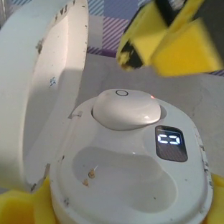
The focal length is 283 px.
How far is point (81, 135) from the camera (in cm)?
7.4
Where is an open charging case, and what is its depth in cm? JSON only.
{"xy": [119, 197], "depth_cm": 5.9}
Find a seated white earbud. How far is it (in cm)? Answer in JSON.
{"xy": [125, 110], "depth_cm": 8.1}
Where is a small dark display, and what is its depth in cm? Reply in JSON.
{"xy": [168, 144], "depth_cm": 7.6}
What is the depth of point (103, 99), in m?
0.09
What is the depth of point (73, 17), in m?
0.09
